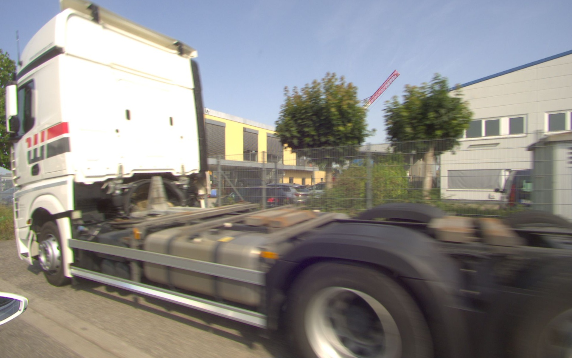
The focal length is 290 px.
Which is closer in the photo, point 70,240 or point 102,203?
point 70,240

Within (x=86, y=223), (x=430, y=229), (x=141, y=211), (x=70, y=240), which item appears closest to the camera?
(x=430, y=229)

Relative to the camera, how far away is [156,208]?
4.72m

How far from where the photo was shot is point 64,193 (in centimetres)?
384

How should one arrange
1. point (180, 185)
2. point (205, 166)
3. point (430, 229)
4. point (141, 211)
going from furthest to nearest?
point (205, 166) → point (180, 185) → point (141, 211) → point (430, 229)

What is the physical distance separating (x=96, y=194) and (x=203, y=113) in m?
2.44

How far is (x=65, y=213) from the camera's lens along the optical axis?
394 cm

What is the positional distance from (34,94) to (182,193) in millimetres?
2657

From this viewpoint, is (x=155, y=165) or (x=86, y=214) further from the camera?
(x=155, y=165)

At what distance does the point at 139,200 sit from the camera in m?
4.90

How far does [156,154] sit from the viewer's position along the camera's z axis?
4.88 m

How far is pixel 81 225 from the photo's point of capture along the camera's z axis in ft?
12.6

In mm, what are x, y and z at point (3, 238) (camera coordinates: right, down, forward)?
(-7553, 1375, 7813)

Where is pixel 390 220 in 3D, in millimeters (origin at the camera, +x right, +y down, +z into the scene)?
(1278, 429, 3592)

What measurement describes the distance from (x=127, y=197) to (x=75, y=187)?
69cm

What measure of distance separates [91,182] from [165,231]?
1.27 m

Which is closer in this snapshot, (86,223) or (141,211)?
(86,223)

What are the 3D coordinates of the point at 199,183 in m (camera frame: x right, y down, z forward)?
(-1.81, -0.02, 6.10)

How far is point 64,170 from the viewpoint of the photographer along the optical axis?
3856 mm

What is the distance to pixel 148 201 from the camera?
5.03 metres

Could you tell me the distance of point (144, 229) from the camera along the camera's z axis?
130 inches

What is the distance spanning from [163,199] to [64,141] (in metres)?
1.58

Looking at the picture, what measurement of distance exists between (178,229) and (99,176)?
1.38 meters
